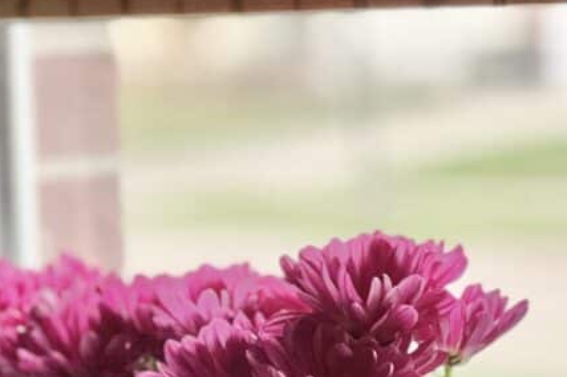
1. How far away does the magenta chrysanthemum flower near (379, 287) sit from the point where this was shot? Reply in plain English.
It's 1.21 m away.
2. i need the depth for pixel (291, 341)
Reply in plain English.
Its depth is about 1.23 m.
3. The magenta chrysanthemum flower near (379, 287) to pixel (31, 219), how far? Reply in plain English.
Around 0.49 m, point to point.
